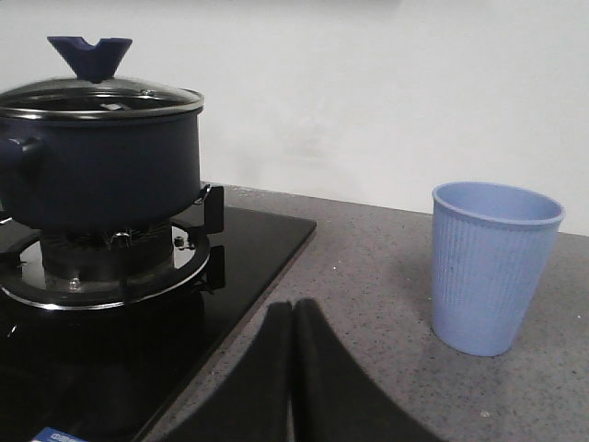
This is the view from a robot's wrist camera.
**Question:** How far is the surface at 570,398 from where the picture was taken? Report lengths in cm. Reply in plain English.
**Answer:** The surface at 570,398 appears at a camera distance of 28.2 cm.

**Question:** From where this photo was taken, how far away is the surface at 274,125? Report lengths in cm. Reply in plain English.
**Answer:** The camera is separated from the surface at 274,125 by 61.5 cm.

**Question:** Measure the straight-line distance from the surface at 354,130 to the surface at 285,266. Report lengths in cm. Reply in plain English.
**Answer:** The distance from the surface at 354,130 to the surface at 285,266 is 23.8 cm.

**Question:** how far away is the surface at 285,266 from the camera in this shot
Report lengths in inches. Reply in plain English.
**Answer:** From where the picture was taken, the surface at 285,266 is about 16.9 in away.

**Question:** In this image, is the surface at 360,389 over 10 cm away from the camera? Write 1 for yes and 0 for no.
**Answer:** 0

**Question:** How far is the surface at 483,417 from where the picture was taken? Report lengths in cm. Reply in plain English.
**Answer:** From the lens, the surface at 483,417 is about 26.5 cm away.

